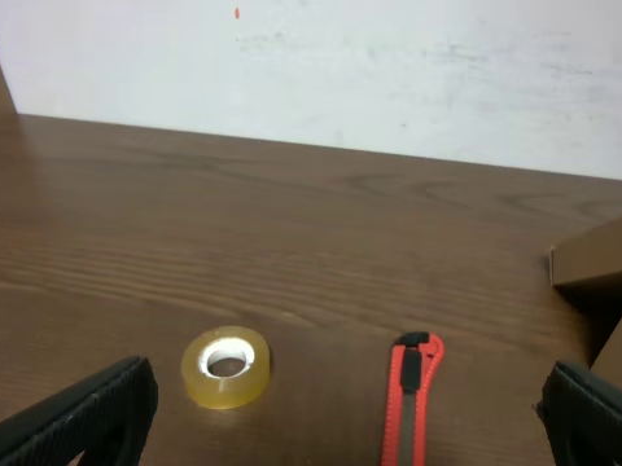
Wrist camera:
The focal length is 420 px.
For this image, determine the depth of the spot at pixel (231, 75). 23.2 inches.
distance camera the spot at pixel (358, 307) 13.7 inches.
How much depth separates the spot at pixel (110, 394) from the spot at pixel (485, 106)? 17.8 inches.
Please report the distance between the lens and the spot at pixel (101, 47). 23.9 inches.
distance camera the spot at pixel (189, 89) 24.1 inches.
